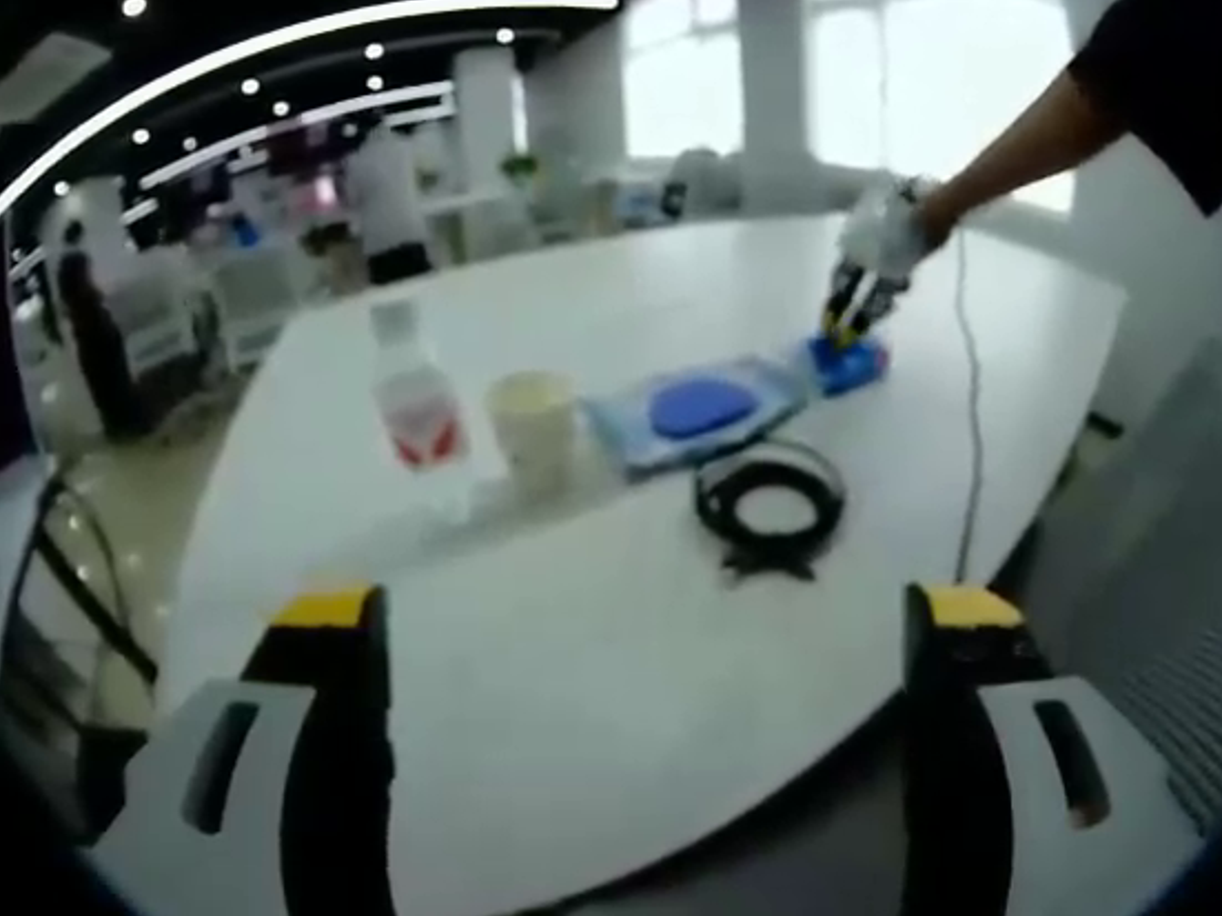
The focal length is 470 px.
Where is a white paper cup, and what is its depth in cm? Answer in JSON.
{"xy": [528, 404], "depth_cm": 34.4}
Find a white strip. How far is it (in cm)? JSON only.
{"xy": [604, 5], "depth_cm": 379.4}
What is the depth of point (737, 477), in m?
0.364
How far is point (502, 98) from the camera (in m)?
4.861
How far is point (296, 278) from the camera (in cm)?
172.7
